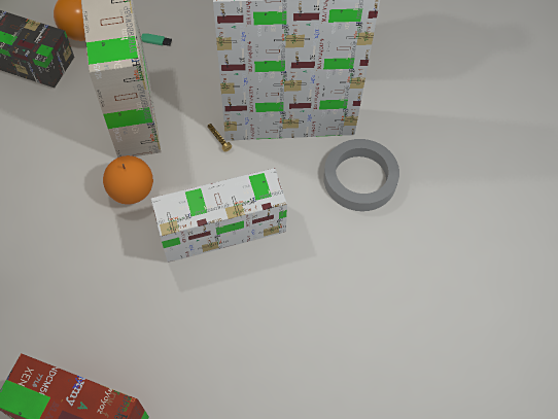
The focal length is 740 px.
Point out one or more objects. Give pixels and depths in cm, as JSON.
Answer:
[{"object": "plug", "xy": [155, 39], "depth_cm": 118.6}, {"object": "box", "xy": [293, 48], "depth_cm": 93.2}]

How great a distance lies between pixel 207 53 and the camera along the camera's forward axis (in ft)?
3.888

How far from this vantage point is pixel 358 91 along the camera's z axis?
1019 mm

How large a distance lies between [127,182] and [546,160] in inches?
24.14

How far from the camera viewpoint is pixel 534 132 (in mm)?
1124

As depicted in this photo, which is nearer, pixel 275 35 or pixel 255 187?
pixel 275 35

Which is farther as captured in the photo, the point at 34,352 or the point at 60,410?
the point at 34,352

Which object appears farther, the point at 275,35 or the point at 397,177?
the point at 397,177

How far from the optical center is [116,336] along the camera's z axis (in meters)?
0.967

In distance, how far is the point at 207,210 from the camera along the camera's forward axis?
959 millimetres

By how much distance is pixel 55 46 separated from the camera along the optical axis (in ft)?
3.637

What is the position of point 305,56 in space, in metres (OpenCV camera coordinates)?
(0.033, -0.196, 0.946)

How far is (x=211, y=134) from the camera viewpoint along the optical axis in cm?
111.4

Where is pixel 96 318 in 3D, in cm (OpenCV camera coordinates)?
(-23.9, 14.3, 97.7)

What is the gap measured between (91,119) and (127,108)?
15.7cm

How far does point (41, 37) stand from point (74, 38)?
0.061 meters

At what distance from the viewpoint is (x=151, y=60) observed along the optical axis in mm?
1177

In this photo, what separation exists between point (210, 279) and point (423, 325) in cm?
29.1
